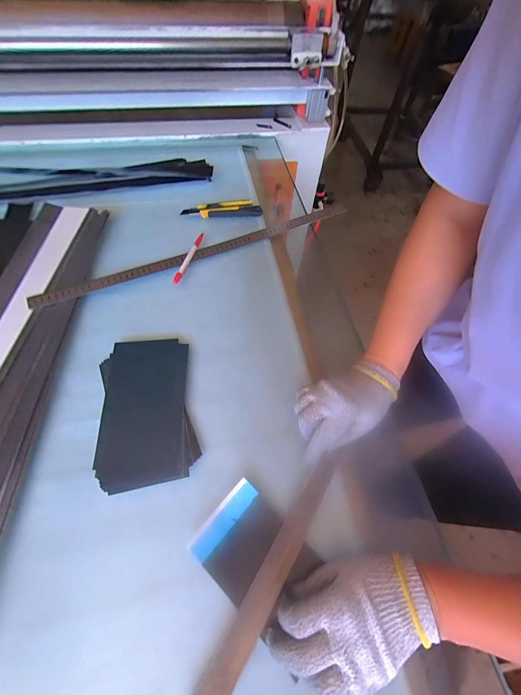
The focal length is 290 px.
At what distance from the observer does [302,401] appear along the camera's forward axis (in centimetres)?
35.8

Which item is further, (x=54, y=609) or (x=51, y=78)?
(x=51, y=78)

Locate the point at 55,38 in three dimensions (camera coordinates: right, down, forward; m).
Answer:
(-0.446, -0.673, 0.621)

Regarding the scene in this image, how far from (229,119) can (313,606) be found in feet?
3.395

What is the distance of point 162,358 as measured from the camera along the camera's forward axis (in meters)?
0.420

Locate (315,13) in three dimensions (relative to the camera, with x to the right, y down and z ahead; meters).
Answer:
(0.133, -0.800, 0.684)

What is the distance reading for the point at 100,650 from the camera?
0.951 feet

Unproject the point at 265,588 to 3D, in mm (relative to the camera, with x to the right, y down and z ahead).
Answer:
(5, 250, 296)

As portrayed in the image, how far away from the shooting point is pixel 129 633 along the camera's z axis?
0.977 feet

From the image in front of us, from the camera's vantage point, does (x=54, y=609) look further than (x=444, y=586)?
Yes

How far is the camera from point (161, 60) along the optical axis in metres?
0.666

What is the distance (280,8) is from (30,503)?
1.116 m

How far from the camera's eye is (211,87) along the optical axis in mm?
707

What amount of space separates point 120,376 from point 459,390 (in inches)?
17.80

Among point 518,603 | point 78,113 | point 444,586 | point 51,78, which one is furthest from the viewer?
point 78,113

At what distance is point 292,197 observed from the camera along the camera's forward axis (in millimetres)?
968

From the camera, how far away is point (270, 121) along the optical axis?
820 mm

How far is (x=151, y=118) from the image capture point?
761 millimetres

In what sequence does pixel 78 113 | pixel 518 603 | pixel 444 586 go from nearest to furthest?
1. pixel 518 603
2. pixel 444 586
3. pixel 78 113

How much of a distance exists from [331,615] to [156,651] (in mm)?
190

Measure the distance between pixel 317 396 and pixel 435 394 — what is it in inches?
16.30

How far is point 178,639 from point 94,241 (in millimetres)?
594

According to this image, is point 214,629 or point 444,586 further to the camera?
point 214,629
